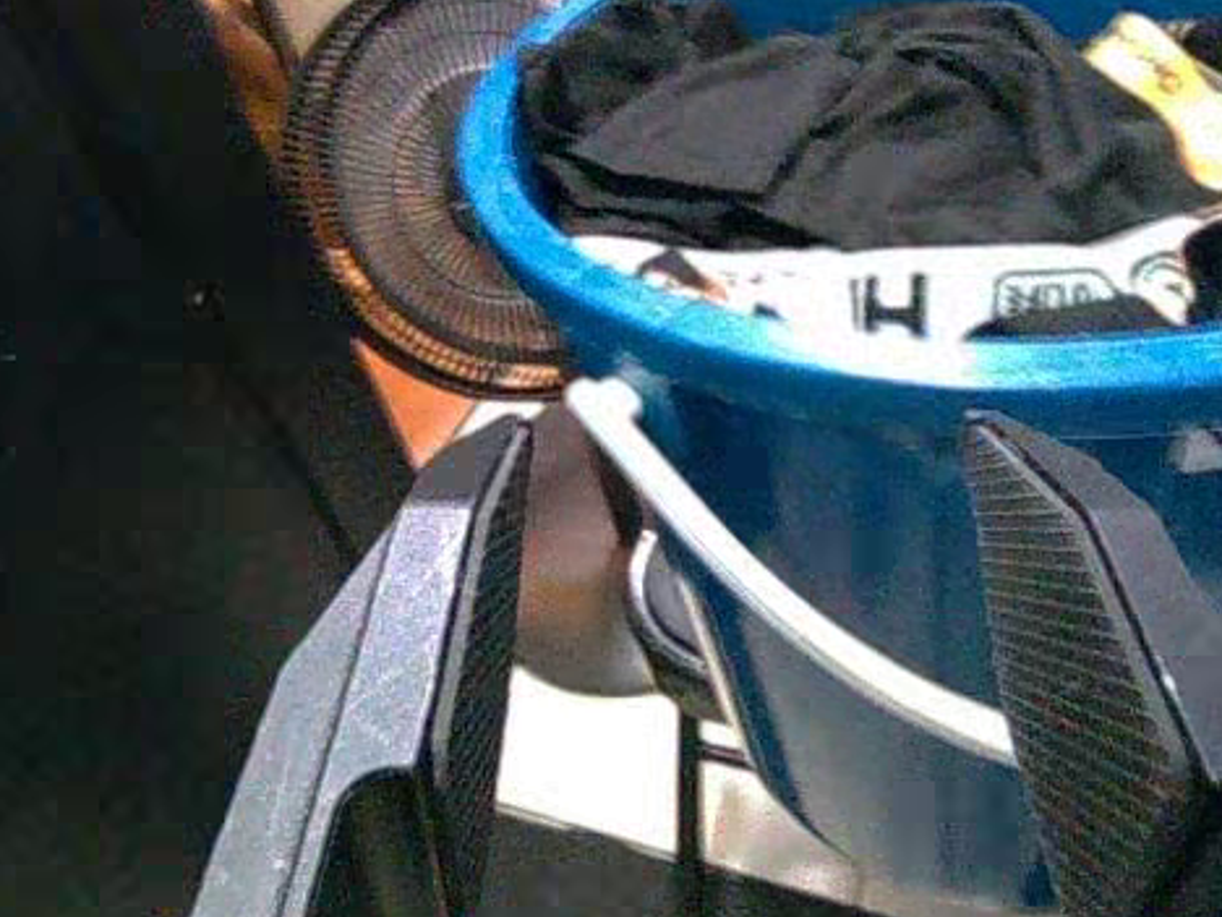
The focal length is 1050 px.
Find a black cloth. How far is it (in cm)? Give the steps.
Position in the image: (936, 124)
Endpoints: (527, 116), (1172, 134)
Apparent span = √((1172 − 527)² + (134 − 116)²) = 645 px
Physical span ≈ 19.5 cm
Distance from the camera = focal length × physical span / apparent span = 1050 × 19.5 / 645 = 31.7 cm
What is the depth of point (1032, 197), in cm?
28.3
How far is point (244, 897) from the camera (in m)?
0.062
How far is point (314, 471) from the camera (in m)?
0.803
